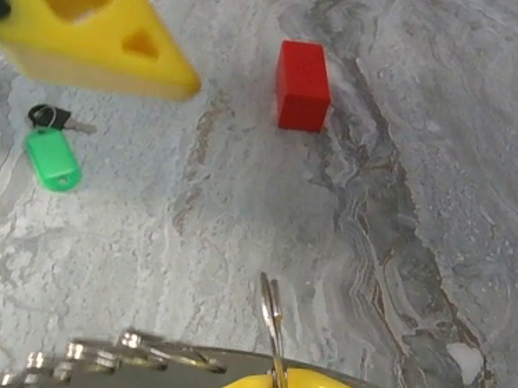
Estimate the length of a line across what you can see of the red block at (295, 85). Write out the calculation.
Actual size: about 3.3 cm
Endpoints: (277, 85), (328, 85)
Apparent size = 328 - 277 = 51 px
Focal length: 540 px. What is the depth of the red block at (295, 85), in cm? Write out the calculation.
Distance from the camera = focal length * actual size / apparent size = 540 * 3.3 / 51 = 34.9 cm
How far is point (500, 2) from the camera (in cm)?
53.9
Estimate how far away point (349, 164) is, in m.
0.352
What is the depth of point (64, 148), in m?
0.311
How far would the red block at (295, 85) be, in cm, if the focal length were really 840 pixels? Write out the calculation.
Distance from the camera = focal length * actual size / apparent size = 840 * 3.3 / 51 = 54.4 cm
